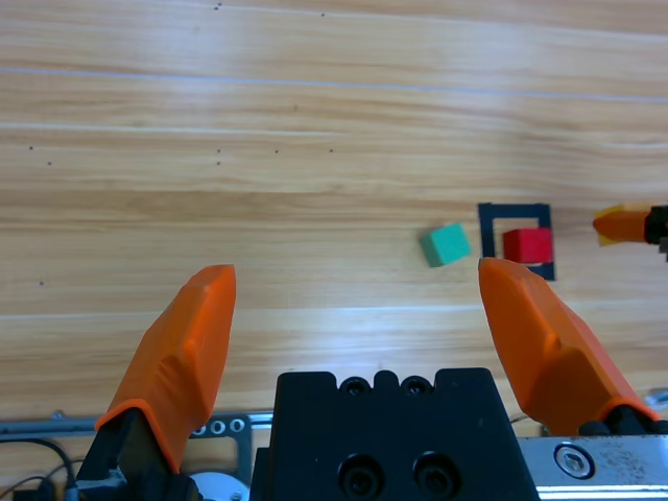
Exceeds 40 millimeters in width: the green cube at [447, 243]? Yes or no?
yes
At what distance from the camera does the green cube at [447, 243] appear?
18.6 inches
